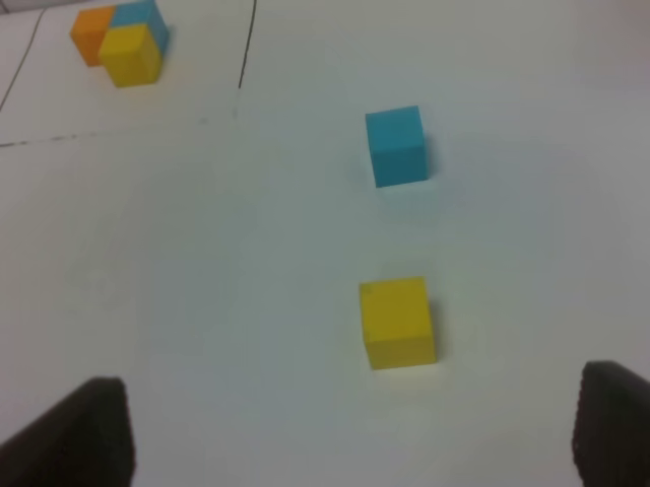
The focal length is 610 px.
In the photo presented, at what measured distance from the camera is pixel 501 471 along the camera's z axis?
318 mm

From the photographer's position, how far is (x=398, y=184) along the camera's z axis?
44.9 cm

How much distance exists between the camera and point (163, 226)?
464 mm

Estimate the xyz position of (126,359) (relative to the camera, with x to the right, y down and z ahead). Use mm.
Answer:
(-127, 72, 397)

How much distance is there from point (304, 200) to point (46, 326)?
20.0 cm

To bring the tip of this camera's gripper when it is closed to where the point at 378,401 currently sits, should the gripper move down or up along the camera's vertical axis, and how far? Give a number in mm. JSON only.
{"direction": "down", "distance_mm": 58}

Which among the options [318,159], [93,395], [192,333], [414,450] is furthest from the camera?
[318,159]

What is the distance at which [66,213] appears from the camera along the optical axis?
49.1 cm

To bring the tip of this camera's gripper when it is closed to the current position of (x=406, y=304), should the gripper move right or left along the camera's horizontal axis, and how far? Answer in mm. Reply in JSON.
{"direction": "right", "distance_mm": 43}

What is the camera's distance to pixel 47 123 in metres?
0.566

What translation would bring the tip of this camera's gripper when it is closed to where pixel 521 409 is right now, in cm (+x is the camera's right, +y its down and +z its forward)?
(10.3, 5.7, 21.6)

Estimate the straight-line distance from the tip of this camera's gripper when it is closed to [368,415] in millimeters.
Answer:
238

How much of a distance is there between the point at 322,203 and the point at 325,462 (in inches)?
7.48

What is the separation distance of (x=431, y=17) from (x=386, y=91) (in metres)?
0.106

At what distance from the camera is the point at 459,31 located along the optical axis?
548 millimetres

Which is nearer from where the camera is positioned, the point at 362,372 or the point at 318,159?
the point at 362,372

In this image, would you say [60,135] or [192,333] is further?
[60,135]

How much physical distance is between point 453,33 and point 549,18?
0.083 metres

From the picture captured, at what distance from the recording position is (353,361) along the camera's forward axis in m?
0.369

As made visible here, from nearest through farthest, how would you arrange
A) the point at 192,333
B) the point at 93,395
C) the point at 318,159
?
the point at 93,395 < the point at 192,333 < the point at 318,159

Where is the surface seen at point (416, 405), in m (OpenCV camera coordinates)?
(0.053, 0.089, 0.346)

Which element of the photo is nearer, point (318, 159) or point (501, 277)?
point (501, 277)

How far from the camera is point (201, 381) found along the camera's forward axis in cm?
37.8

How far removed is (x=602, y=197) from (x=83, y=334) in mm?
360

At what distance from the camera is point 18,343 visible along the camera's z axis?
419mm

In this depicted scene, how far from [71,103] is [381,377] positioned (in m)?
0.406

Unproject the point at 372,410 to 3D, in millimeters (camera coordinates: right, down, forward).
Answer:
(28, 93, 349)
